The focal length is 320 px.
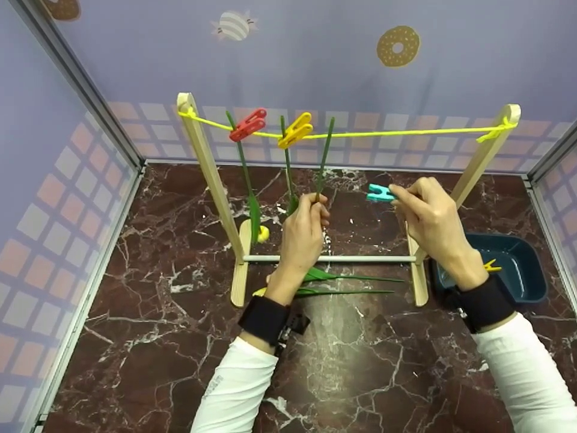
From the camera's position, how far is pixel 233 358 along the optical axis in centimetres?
43.9

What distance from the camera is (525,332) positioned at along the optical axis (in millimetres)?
379

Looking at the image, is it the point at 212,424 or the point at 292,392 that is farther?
the point at 292,392

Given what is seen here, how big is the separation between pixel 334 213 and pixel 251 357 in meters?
0.488

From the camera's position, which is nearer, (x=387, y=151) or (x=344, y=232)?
(x=344, y=232)

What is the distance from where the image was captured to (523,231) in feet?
2.568

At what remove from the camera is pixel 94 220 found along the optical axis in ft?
2.819

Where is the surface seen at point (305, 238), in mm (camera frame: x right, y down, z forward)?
(26, 33, 478)

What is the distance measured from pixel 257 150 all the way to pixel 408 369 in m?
0.693

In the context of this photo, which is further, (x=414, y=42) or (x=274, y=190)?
(x=274, y=190)

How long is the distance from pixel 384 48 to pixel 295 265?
0.500 meters

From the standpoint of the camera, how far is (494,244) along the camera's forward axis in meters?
0.760

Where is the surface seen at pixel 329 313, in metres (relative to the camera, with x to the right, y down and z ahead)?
(0.093, 0.220, 0.704)

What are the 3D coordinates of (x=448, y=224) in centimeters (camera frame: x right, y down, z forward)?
(21.1, 1.1, 39.6)

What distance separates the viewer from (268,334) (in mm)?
444

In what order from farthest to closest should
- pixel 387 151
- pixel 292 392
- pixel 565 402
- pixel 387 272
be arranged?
pixel 387 151 → pixel 387 272 → pixel 292 392 → pixel 565 402

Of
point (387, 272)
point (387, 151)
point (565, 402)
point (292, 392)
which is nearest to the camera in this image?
point (565, 402)

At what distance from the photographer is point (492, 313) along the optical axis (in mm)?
390

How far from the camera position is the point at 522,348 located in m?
0.372

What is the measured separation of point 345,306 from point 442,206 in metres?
0.391

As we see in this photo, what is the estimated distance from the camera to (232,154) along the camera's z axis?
0.986 metres

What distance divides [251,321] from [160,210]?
0.532 m

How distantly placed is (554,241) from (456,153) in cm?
37.3
